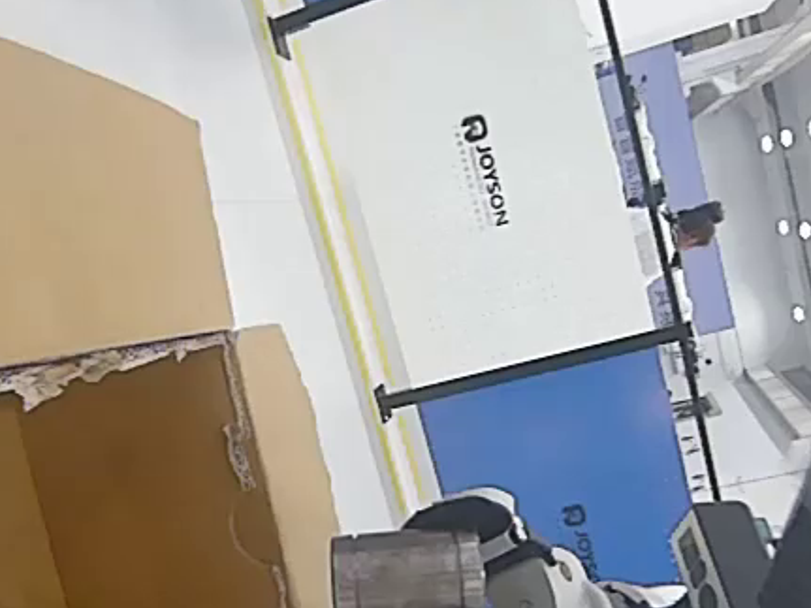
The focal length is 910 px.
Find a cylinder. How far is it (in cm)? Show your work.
Location: (399, 584)
Endpoints: (332, 588), (485, 582)
Size in the image = sqrt((485 - 332)**2 + (588 - 582)**2) = 153 px
Actual size ~ 6.9 cm
Depth = focal length * actual size / size in the image = 910 * 6.9 / 153 = 41.0 cm
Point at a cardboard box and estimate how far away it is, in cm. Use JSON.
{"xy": [31, 460], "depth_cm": 55.8}
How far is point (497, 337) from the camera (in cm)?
320.8
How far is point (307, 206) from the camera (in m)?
3.113
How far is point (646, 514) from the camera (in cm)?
325.8
